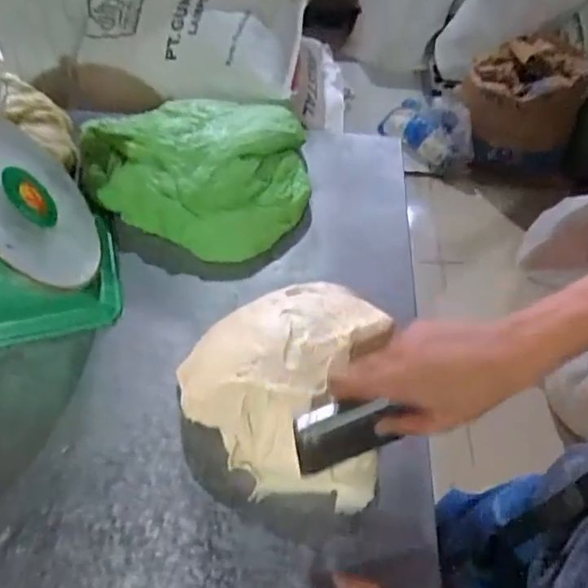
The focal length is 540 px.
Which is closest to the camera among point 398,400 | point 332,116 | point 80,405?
point 398,400

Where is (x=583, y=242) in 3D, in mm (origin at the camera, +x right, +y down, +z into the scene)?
(730, -130, 1369)

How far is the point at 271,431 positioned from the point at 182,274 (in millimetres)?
233

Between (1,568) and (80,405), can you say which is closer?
(1,568)

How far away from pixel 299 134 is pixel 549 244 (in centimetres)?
92.8

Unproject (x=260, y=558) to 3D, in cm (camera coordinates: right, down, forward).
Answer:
(-3.0, 23.4, 48.2)

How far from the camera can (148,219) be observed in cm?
64.4

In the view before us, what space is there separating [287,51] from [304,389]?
56.1cm

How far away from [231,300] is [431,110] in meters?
1.449

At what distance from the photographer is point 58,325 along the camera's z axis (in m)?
0.585

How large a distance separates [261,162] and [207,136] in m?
0.077

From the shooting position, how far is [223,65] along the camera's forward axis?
2.544ft

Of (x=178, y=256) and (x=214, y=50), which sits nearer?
(x=178, y=256)

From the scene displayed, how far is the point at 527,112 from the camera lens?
165.0 cm

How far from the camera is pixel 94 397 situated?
21.39 inches

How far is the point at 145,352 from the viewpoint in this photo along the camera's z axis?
1.929 feet

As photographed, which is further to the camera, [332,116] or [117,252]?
[332,116]

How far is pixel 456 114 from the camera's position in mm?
1710

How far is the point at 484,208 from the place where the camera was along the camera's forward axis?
5.874 ft

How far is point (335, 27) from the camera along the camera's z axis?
1.919 m

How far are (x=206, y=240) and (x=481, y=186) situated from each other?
1510mm

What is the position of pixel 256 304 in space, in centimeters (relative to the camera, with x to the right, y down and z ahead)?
(-3.9, 1.1, 56.6)

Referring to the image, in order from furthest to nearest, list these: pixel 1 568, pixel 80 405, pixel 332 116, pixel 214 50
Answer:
pixel 332 116, pixel 214 50, pixel 80 405, pixel 1 568
